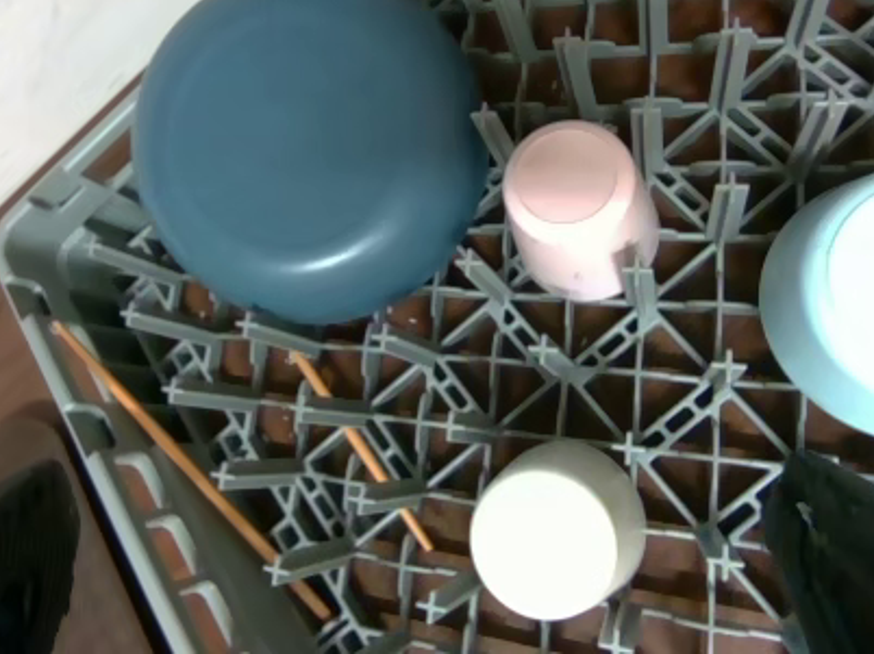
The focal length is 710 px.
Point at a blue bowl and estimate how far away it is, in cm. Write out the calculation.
Position in the image: (309, 151)
Edges: (143, 91), (482, 194)
Apparent size = sqrt((482 - 143)^2 + (194 - 91)^2) = 354 px
Actual size ≈ 18.4 cm
Distance from the camera = focal length * actual size / apparent size = 710 * 18.4 / 354 = 36.9 cm
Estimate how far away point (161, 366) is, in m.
0.459
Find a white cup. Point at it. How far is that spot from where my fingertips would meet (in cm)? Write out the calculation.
Where the fingertips would meet: at (409, 518), depth ≈ 9.5 cm
White cup: at (559, 513), depth ≈ 27.3 cm
Ahead = object depth - fingertip depth = 27.3 - 9.5 = 17.8 cm
Right of the fingertips ≈ 5.8 cm
Down from the fingertips ≈ 6.4 cm
Total distance = sqrt(ahead^2 + right^2 + down^2) = sqrt(17.8^2 + 5.8^2 + 6.4^2) = 19.8 cm
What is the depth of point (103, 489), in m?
0.354
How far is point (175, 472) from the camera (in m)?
0.397
